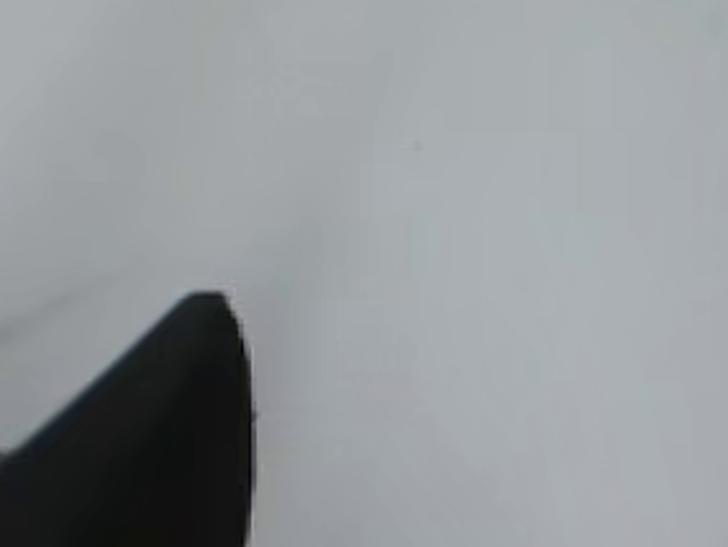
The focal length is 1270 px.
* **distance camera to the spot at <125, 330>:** 36.8 cm
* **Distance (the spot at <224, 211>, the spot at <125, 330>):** 4.5 cm
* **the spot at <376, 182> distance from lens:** 38.6 cm
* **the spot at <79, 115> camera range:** 41.1 cm
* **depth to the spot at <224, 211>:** 38.6 cm
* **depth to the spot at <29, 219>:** 39.1 cm
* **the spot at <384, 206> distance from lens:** 38.2 cm
